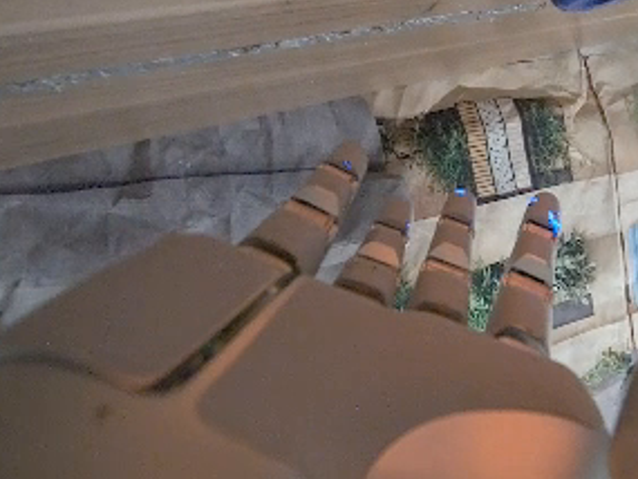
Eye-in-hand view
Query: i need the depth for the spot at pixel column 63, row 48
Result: 26.6 cm
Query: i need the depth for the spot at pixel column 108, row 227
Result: 58.1 cm
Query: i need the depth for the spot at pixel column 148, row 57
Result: 30.3 cm
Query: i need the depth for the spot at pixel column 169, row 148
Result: 58.2 cm
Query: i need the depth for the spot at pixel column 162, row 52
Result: 29.9 cm
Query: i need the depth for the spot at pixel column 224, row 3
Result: 24.7 cm
